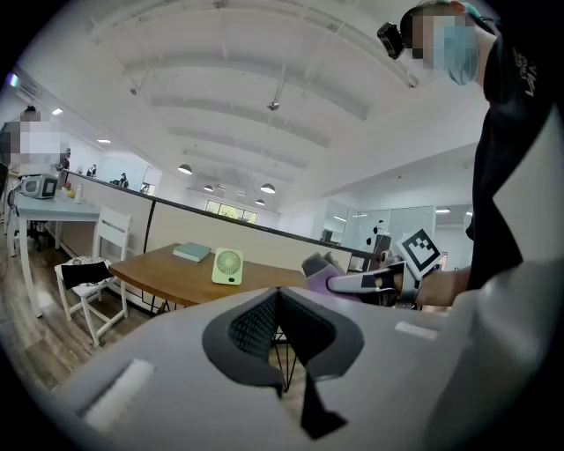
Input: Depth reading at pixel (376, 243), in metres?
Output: 1.54 meters
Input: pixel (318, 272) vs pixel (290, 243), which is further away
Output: pixel (290, 243)
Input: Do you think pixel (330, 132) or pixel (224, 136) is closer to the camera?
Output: pixel (330, 132)
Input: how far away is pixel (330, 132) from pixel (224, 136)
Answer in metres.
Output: 3.40 meters
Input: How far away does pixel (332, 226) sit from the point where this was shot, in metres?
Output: 4.37 meters
